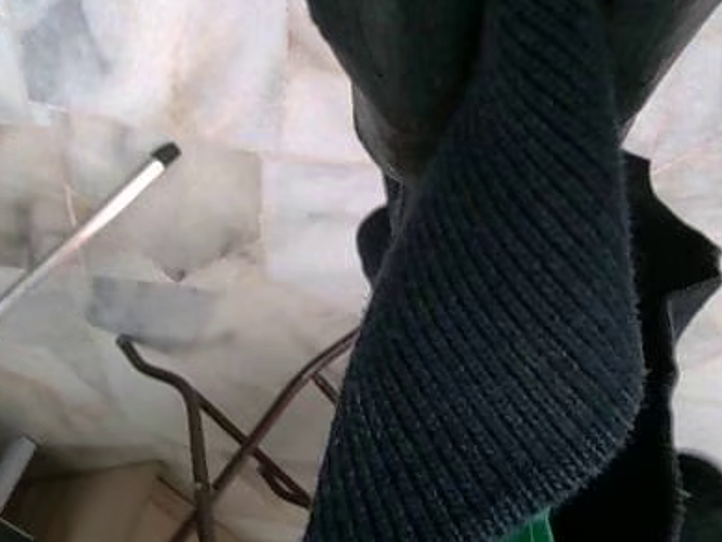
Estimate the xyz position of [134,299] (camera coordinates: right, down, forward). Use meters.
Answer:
(-0.370, 0.047, 1.261)

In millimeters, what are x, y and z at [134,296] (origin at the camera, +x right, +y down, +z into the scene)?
(-368, 40, 1253)

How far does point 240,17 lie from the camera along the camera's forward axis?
871mm

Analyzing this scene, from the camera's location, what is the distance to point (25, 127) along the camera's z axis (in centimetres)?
103.4

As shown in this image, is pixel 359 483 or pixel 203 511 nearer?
pixel 359 483

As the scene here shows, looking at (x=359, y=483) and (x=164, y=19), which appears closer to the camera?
(x=359, y=483)

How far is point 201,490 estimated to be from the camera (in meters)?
1.064

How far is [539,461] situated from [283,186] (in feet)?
3.277

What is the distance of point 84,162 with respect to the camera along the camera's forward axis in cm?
106.1

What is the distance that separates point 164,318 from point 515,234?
50.17 inches

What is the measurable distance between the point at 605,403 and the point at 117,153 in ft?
3.472

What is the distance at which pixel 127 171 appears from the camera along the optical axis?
3.484 feet

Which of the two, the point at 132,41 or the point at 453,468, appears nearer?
the point at 453,468

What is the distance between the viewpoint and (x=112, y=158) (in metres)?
1.050

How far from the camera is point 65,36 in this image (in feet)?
3.032

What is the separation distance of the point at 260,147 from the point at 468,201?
0.962 m

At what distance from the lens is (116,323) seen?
1314mm

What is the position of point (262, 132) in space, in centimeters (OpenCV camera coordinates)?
(-12.8, -18.2, 98.0)

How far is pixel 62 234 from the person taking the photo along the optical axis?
1.173m

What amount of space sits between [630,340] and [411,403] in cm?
1.8
